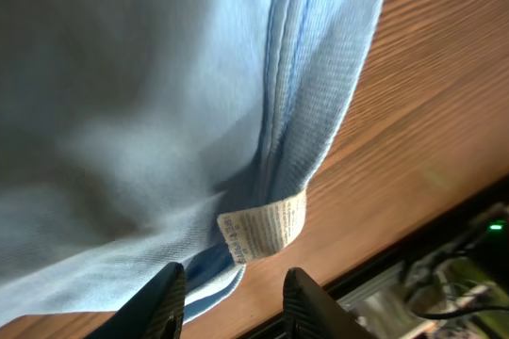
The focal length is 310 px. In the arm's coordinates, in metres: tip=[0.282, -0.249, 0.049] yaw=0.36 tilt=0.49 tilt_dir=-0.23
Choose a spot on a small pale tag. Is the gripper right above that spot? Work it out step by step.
Small pale tag: at (259, 230)
Spot straight below the gripper: (183, 169)
Gap right in the image ≈ 0.029 m
Gap up in the image ≈ -0.032 m
Image right, in the arm's axes = (cos(yaw), sin(yaw)) = (cos(0.36), sin(0.36)) = (0.936, 0.352)
Image up, in the arm's axes = (-sin(yaw), cos(yaw)) = (-0.352, 0.936)
Move = gap right × image right + gap up × image up = 0.029 × (0.936, 0.352) + (-0.032) × (-0.352, 0.936) = (0.038, -0.020) m
Goal = tip + move = (0.282, -0.249) + (0.038, -0.020) = (0.320, -0.269) m
Distance to move = √(0.038² + (-0.020)²) = 0.043 m
Lined up (within 0.02 m)? 0.043 ≥ 0.02, so no
